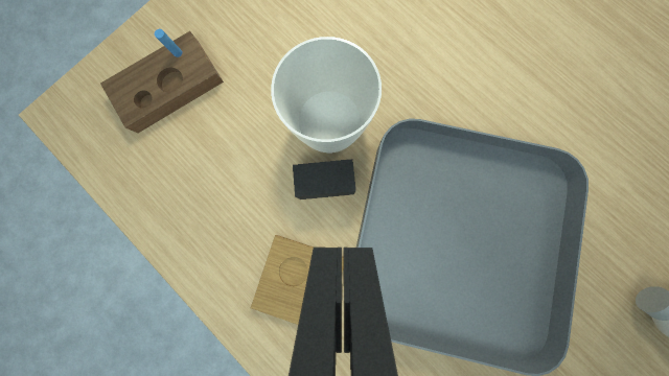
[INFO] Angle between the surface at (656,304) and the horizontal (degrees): 90 degrees
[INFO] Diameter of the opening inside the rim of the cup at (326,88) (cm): 9.5 cm
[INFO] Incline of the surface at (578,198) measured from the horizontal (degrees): 90 degrees
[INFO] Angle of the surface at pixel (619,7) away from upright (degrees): 90 degrees
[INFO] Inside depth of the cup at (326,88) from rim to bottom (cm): 8.1 cm
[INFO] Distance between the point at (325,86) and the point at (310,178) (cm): 11.6 cm
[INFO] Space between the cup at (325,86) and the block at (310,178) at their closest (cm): 1.2 cm
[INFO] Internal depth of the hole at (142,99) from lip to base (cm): 1.1 cm
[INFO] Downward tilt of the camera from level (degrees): 83 degrees
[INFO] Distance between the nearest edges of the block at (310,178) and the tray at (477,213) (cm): 1.5 cm
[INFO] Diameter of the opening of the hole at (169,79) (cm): 3.1 cm
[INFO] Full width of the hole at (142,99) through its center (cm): 2.1 cm
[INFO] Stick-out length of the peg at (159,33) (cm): 3.4 cm
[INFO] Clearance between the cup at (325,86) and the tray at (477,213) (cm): 2.2 cm
